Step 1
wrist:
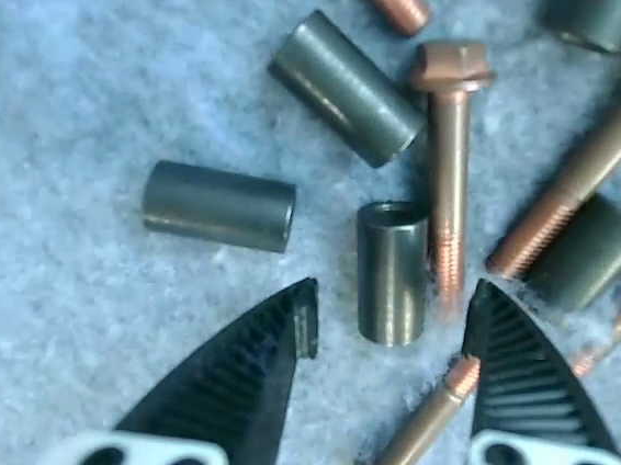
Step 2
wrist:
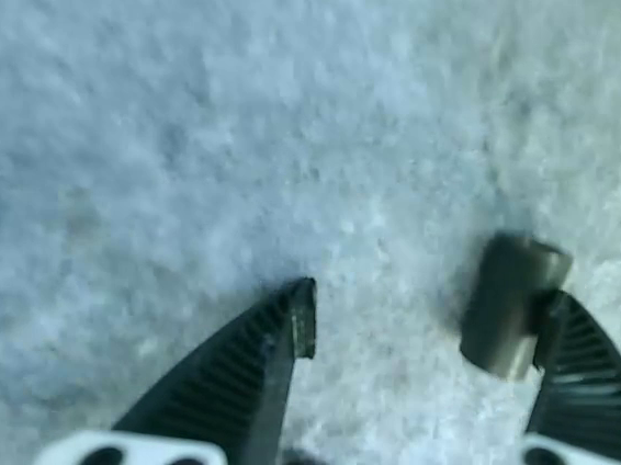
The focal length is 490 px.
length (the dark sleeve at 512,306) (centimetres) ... 3.5
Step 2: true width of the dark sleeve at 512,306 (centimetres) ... 1.8
